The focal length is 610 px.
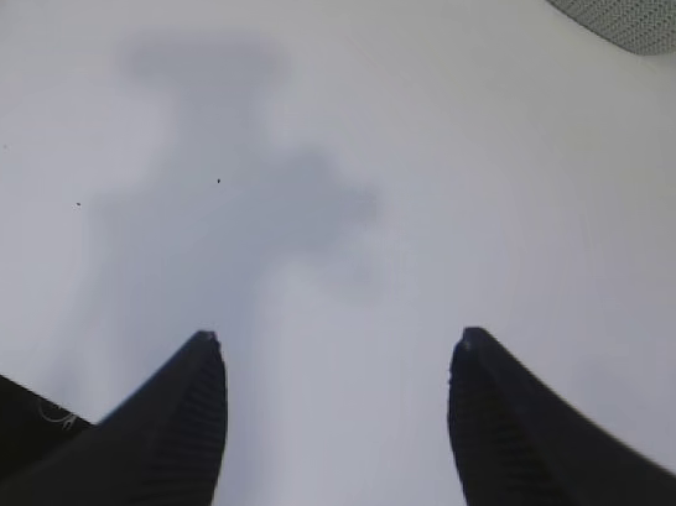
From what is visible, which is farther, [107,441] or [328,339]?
[328,339]

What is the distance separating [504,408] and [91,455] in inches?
2.20

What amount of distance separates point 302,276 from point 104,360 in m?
0.124

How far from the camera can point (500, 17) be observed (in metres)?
0.436

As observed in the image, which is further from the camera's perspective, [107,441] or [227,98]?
[227,98]

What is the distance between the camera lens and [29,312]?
355 mm

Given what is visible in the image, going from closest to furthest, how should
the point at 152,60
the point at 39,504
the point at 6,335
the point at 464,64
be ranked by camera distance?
the point at 39,504
the point at 6,335
the point at 152,60
the point at 464,64

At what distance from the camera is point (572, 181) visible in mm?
421

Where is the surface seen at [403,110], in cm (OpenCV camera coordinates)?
(4.4, -9.7, 41.0)

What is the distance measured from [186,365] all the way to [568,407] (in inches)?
2.33

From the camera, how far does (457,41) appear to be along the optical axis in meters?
0.426

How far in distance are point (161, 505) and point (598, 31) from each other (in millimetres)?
458

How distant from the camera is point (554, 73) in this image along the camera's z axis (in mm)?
434

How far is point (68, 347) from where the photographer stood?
35.5 centimetres

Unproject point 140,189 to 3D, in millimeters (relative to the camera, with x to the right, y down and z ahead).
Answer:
(-122, -39, 375)

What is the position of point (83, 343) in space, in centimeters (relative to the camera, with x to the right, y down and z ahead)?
(-14.7, 5.2, 35.7)

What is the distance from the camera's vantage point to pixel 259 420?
36.4 centimetres

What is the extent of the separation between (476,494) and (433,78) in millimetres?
355

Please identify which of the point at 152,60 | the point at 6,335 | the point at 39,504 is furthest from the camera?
the point at 152,60

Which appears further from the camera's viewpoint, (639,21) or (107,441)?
(639,21)

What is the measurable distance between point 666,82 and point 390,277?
0.261 metres

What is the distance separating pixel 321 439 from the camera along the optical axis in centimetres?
36.7

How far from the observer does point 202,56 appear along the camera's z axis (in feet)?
1.298
